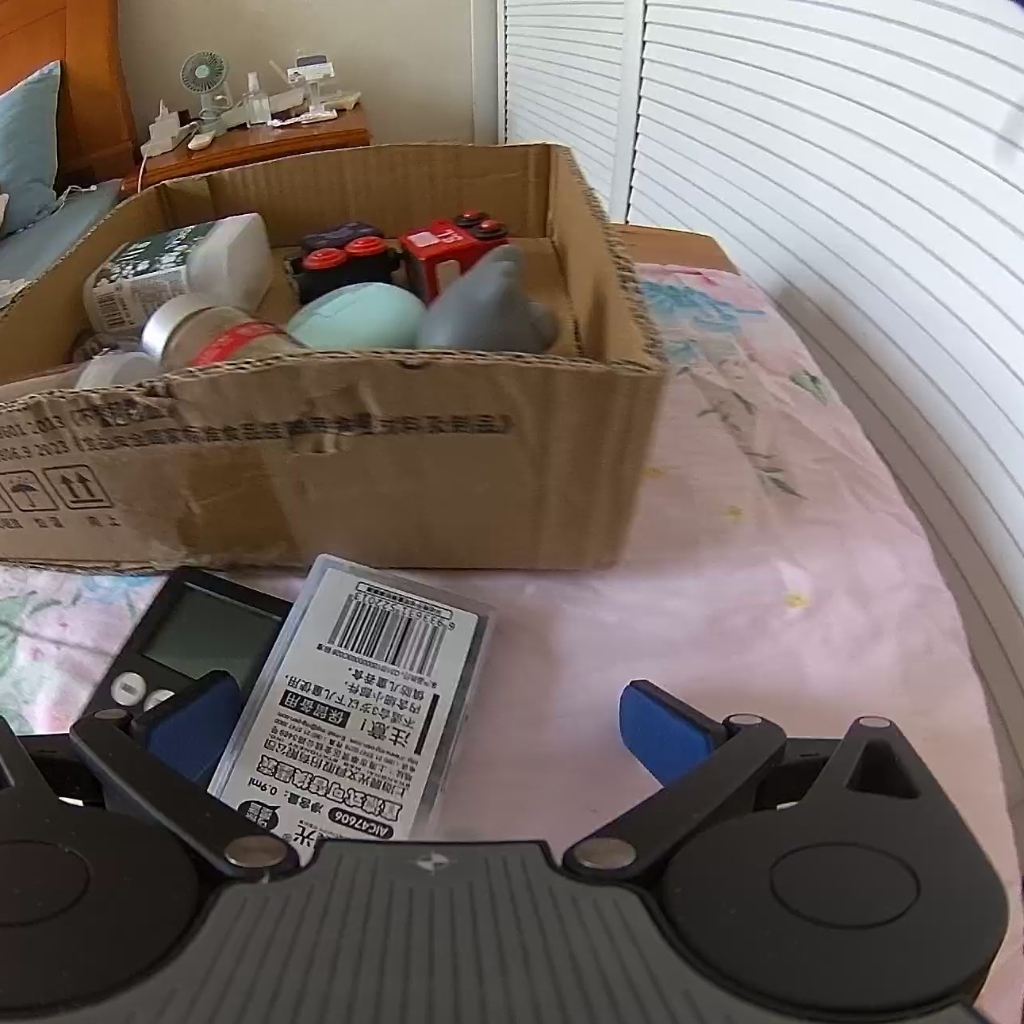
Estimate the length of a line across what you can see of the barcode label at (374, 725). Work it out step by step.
Actual size ≈ 5.2 cm
Edges: (261, 673), (446, 759)
Apparent size = √((446 - 261)² + (759 - 673)²) = 204 px
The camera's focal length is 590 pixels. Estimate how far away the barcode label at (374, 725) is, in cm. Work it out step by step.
Depth = focal length · actual size / apparent size = 590 · 5.2 / 204 = 15.0 cm
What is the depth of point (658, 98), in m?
0.47
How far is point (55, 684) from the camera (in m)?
0.16
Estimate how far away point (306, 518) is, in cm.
15.9
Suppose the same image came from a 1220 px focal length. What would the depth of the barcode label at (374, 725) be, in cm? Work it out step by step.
Depth = focal length · actual size / apparent size = 1220 · 5.2 / 204 = 31.1 cm
